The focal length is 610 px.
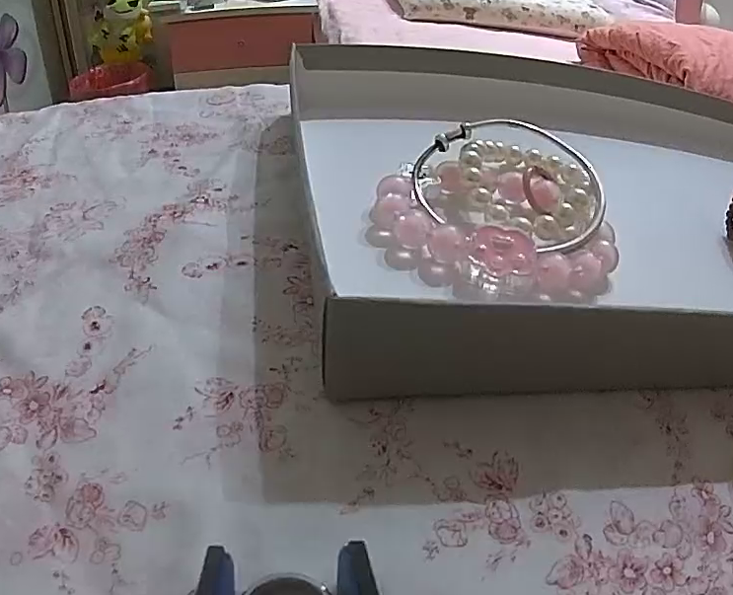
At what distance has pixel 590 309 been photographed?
5.61 inches

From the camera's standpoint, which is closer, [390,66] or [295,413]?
[295,413]

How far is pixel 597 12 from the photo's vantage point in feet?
5.370

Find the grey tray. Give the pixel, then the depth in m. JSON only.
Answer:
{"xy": [633, 348], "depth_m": 0.154}

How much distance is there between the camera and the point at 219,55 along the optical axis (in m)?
1.733

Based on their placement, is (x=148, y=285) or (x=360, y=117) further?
(x=360, y=117)

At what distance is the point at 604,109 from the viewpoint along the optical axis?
1.057 feet

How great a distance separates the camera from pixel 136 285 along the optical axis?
0.191m

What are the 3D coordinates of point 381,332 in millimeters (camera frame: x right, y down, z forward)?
(3, 8, 141)

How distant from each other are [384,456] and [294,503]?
2.6cm

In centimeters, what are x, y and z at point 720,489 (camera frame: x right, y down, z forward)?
(10.3, 4.8, 14.6)

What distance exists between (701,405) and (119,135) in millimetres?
282

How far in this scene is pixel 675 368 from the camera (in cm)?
16.3

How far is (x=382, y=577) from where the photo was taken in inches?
4.76

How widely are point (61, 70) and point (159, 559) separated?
221.2cm

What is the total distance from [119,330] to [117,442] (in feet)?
0.144

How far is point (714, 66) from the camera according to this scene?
1013mm

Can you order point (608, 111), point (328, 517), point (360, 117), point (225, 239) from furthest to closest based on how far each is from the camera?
1. point (608, 111)
2. point (360, 117)
3. point (225, 239)
4. point (328, 517)
